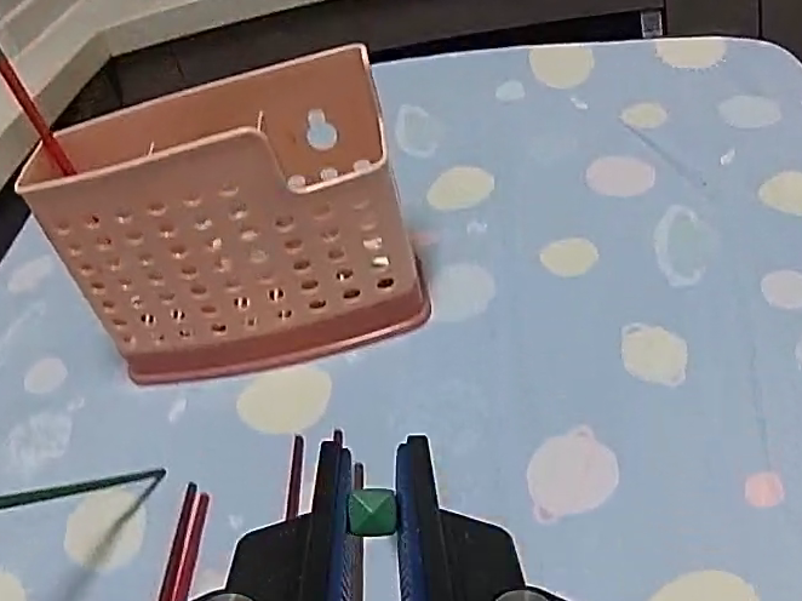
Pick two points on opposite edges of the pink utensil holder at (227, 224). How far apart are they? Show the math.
Real span ~ 15.8 cm
Edges: (183, 92), (260, 367)
Span in pixels = sqrt((260 - 183)**2 + (367 - 92)**2) = 286 px
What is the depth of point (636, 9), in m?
0.788
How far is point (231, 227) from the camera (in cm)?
36.0
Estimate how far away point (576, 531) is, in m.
0.298
